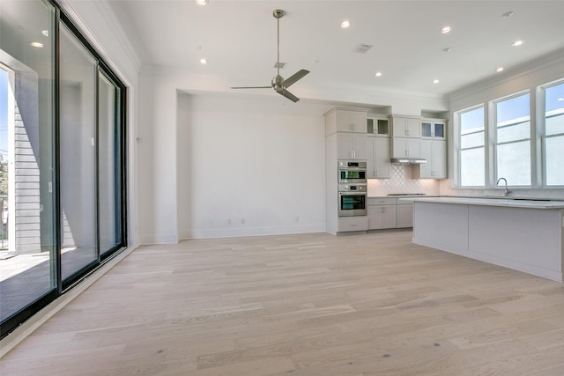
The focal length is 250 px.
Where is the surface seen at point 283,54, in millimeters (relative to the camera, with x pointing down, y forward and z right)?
(-2366, 4430, 23)

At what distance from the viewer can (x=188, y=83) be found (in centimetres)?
511

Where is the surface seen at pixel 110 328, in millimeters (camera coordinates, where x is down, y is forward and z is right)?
(1105, 1978, -1352)

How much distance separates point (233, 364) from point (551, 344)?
217cm

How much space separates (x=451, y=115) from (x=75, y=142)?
26.4 ft

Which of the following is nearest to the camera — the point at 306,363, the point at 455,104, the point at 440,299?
the point at 306,363

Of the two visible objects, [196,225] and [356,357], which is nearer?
[356,357]

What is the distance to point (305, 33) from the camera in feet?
12.4

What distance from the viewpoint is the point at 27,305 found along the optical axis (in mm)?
2047

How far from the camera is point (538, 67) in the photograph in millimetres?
4871

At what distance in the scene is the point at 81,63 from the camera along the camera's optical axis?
322 cm

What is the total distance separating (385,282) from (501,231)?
81.0 inches

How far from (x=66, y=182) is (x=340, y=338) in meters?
3.34

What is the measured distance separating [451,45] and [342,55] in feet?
5.89

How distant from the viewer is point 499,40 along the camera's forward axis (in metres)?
4.13

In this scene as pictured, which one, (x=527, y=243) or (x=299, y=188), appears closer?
(x=527, y=243)

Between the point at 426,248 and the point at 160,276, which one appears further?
the point at 426,248

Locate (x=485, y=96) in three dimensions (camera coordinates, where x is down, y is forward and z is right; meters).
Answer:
(-2.14, 5.85, 4.74)

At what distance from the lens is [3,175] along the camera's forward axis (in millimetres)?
1954

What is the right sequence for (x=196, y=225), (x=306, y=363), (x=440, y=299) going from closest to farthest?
(x=306, y=363), (x=440, y=299), (x=196, y=225)

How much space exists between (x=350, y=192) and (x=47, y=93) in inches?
210

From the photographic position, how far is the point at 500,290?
2664 millimetres

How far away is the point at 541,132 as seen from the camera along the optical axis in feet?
16.1
